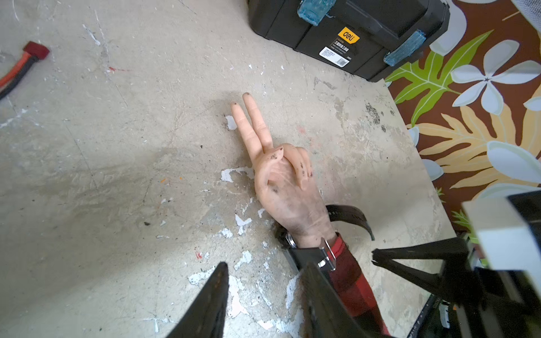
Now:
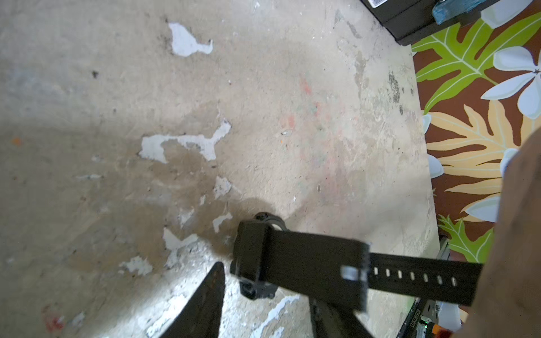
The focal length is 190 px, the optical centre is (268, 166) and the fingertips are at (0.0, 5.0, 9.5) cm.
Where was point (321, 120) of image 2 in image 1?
[315, 147]
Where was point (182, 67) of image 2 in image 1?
[233, 135]
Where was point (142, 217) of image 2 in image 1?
[225, 209]
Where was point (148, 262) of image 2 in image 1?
[230, 231]
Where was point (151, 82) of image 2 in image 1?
[222, 145]
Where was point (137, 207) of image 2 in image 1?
[223, 204]
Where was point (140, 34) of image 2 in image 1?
[215, 125]
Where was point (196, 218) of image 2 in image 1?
[249, 210]
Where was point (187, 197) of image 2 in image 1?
[244, 198]
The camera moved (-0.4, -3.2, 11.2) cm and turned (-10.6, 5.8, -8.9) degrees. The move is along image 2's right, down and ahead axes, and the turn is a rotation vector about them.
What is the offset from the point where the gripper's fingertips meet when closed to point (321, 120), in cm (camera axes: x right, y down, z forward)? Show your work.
Same point in image 1: (315, 147)
Lens distortion: small
Without the rotation = (315, 147) rotated by (10.6, -5.8, 8.9) degrees = (301, 118)
Parallax in x = 301 - 321 = -20 px
Pixels from centre = 301 - 268 = 33 px
Depth = (focal length * move right - pixels from centre * move ahead) / parallax = (190 * (-0.4) - 33 * 11.2) / (-20) = (-76 - 369.6) / (-20) = -445.6 / (-20) = 22.3 cm
Right of the camera: about 6.2 cm
Down from the camera: about -5.0 cm
From the fingertips = (right, down, depth) - fingertips = (6.2, -5.0, 22.3) - (0.0, 5.0, 9.5) = (6.2, -10.0, 12.8) cm
Between the fingers? no
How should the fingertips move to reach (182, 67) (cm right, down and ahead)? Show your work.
Same point in image 1: (233, 135)
Lens distortion: small
Without the rotation = (233, 135) rotated by (10.6, -5.8, 8.9) degrees = (219, 89)
Parallax in x = 219 - 182 = 37 px
Pixels from centre = 219 - 268 = -49 px
Depth = (focal length * move right - pixels from centre * move ahead) / parallax = (190 * (-0.4) - (-49) * 11.2) / 37 = (-76 - (-548.8)) / 37 = 472.8 / 37 = 12.8 cm
Right of the camera: about -5.8 cm
Down from the camera: about -6.2 cm
From the fingertips = (right, down, depth) - fingertips = (-5.8, -6.2, 12.8) - (0.0, 5.0, 9.5) = (-5.8, -11.2, 3.3) cm
Between the fingers? no
